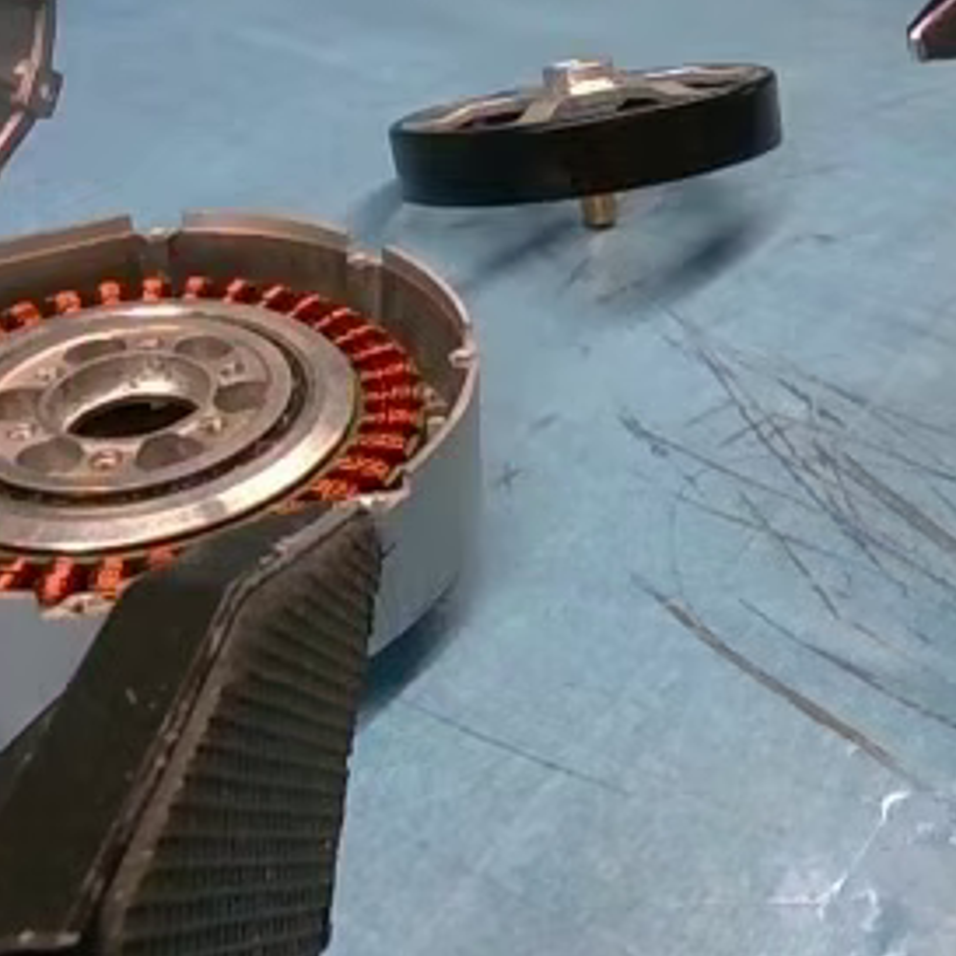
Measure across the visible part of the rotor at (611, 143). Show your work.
Real size ≈ 8.0 cm
Opposite edges: (390, 139), (771, 147)
Size in pixels = √((771 - 390)² + (147 - 139)²) = 381 px
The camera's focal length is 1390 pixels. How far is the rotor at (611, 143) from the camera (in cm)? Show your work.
Depth = focal length × real size / size in pixels = 1390 × 8.0 / 381 = 29.2 cm
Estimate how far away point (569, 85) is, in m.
0.304
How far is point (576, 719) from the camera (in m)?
0.197
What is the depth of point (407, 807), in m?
0.182
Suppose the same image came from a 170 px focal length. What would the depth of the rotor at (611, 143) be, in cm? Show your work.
Depth = focal length × real size / size in pixels = 170 × 8.0 / 381 = 3.6 cm
